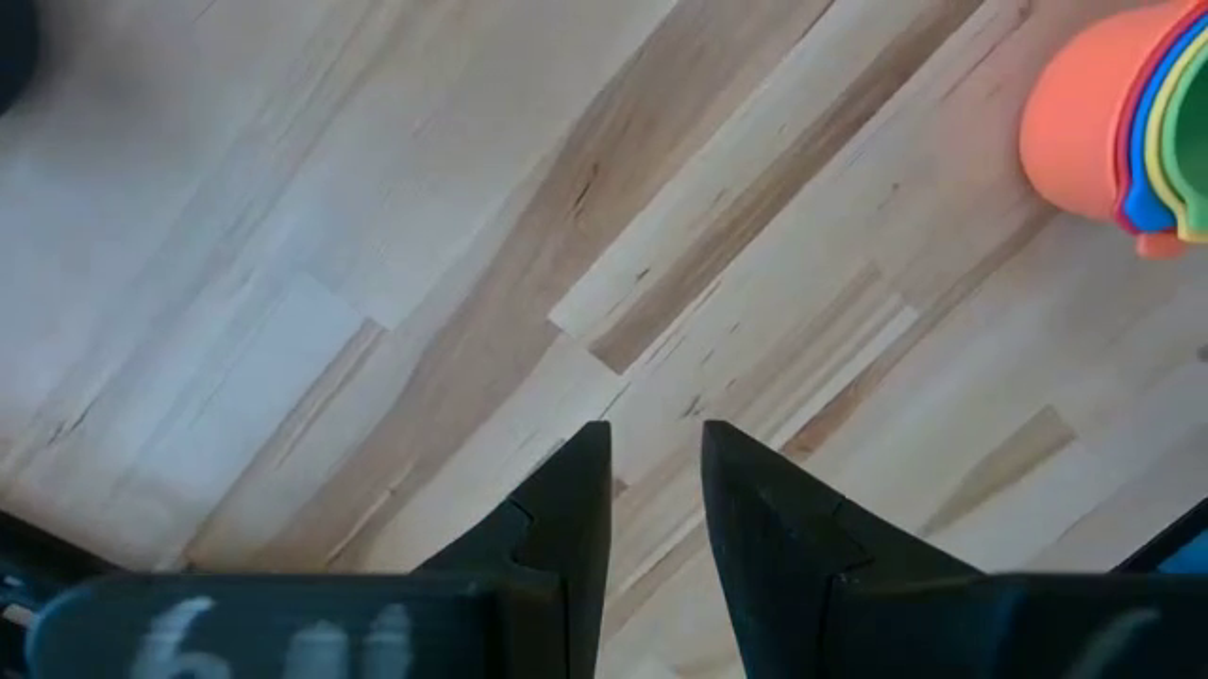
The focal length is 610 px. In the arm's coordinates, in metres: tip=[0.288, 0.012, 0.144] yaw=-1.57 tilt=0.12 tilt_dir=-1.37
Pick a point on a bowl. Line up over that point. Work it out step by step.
Bowl: at (1091, 72)
Spot straight below the gripper: (589, 271)
Gap right in the picture ~ 0.183 m
Gap up in the picture ~ 0.076 m
Picture right, in the arm's axes = (cos(yaw), sin(yaw)) = (cos(-1.57), sin(-1.57)) = (0.001, -1.000)
Picture up, in the arm's axes = (-sin(yaw), cos(yaw)) = (1.000, 0.001)
Move = gap right * picture right + gap up * picture up = 0.183 * (0.001, -1.000) + 0.076 * (1.000, 0.001) = (0.076, -0.183) m
Target = tip + move = (0.288, 0.012) + (0.076, -0.183) = (0.364, -0.171) m
Length of the move = sqrt(0.076**2 + (-0.183)**2) = 0.198 m
Lined up already (within 0.02 m)? 0.198 >= 0.02, so no
